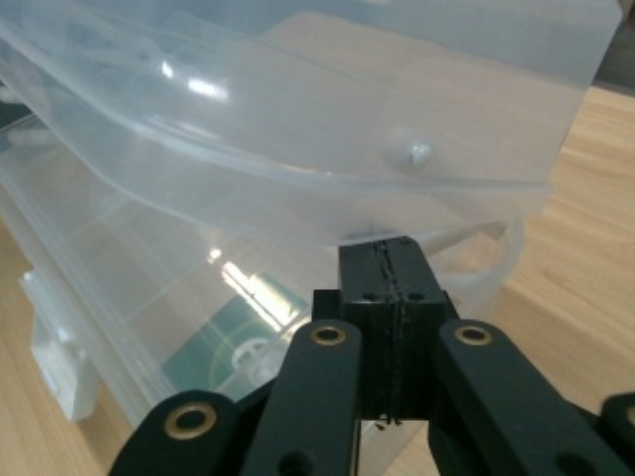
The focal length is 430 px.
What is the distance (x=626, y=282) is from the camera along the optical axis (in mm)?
275

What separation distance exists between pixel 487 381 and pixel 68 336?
0.206 meters

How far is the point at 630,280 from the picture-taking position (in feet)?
0.905

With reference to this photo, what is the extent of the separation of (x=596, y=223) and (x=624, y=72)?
4.903 feet

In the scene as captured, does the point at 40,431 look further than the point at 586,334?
Yes

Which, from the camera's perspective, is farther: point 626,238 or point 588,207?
point 588,207

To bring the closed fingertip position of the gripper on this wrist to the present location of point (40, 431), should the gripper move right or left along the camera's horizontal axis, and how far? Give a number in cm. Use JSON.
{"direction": "left", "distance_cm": 19.1}

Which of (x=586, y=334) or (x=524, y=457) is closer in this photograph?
(x=524, y=457)

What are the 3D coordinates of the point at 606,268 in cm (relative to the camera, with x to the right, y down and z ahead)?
(19.8, 2.1, 28.5)

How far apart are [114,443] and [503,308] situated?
26.0 cm

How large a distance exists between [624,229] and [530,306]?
0.334 feet

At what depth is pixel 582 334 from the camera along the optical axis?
258mm

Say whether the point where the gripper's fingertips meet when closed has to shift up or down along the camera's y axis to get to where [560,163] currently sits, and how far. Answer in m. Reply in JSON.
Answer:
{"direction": "up", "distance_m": 0.070}

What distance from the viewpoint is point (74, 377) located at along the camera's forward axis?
0.220m

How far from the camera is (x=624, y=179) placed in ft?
1.098

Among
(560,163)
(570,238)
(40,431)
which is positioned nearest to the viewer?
(40,431)

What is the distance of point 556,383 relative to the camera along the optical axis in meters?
0.242

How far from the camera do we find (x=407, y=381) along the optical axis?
0.264 ft

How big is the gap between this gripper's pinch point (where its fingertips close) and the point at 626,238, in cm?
27.9

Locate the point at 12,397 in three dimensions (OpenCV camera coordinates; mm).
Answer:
(-208, 109, 303)

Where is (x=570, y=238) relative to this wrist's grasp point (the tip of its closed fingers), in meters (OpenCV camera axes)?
(0.172, -0.006, 0.195)

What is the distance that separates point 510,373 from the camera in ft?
0.200

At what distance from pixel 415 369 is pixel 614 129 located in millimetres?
406

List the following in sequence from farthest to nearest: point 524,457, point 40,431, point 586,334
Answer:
point 40,431 → point 586,334 → point 524,457

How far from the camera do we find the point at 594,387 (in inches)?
9.30

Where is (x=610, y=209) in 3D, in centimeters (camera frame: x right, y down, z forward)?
(22.4, -2.2, 31.7)

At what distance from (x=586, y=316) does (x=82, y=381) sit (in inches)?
11.51
